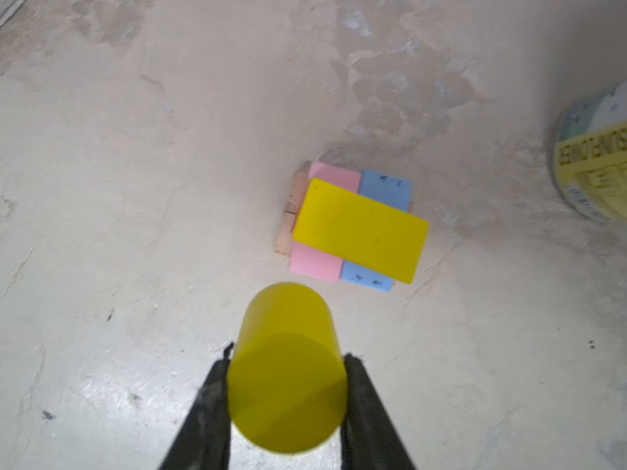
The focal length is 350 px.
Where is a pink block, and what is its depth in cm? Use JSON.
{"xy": [312, 262], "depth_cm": 19.4}
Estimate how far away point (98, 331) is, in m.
0.220
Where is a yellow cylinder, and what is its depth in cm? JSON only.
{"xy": [288, 385], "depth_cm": 8.3}
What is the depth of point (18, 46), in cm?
23.8
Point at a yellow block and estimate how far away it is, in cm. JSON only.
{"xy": [350, 226], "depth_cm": 16.7}
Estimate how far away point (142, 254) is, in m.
0.224
